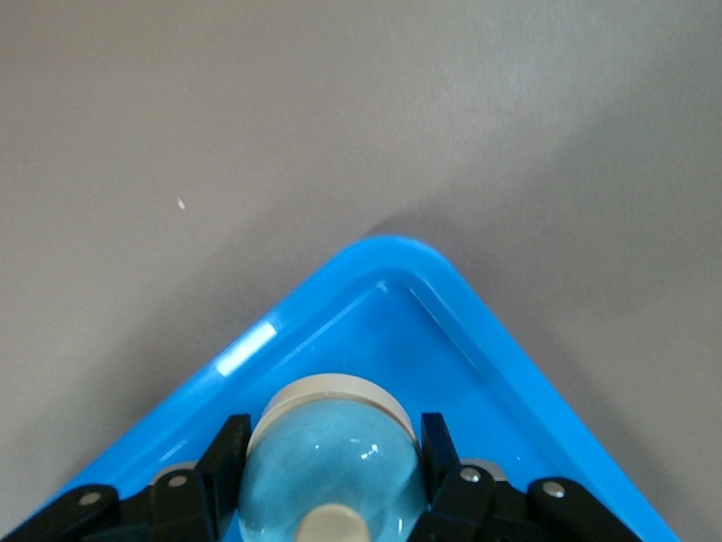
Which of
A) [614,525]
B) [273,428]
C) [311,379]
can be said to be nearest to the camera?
[614,525]

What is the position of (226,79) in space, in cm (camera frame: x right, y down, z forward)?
(-6.9, -9.7, 21.9)

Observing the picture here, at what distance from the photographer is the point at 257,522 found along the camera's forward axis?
120 millimetres

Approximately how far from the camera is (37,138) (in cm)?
23.3

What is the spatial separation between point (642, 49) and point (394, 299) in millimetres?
163

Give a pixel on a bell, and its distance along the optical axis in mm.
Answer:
(329, 453), 122 mm

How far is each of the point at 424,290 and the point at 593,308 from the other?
0.291 ft

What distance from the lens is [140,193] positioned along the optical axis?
0.759 feet

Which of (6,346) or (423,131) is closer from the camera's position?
(423,131)

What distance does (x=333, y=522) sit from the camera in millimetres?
112

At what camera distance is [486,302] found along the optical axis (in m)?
0.220

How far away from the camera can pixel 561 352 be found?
220 mm

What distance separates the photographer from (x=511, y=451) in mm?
227

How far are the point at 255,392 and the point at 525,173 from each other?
0.583ft

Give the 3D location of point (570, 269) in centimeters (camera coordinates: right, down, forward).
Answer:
(10.2, -0.2, 21.5)

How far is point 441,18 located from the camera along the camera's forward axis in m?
0.205

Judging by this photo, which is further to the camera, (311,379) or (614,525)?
(311,379)

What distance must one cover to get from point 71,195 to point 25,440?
0.489 feet
